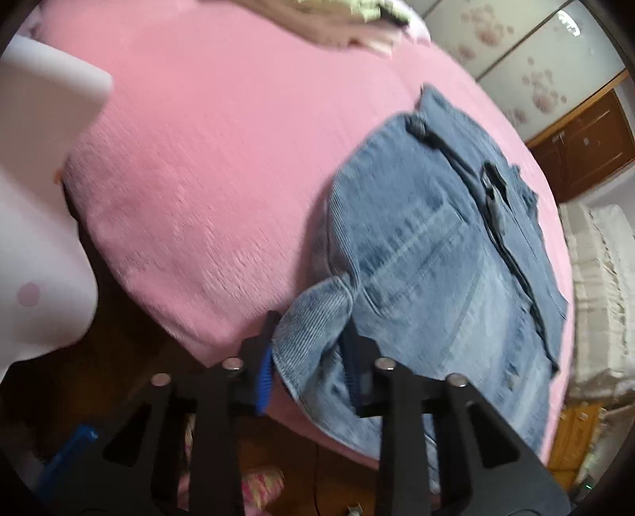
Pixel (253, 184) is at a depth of 14 cm.
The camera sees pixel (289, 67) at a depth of 20 cm.
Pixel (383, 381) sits 7 cm from the camera.
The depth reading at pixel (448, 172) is 23 cm.
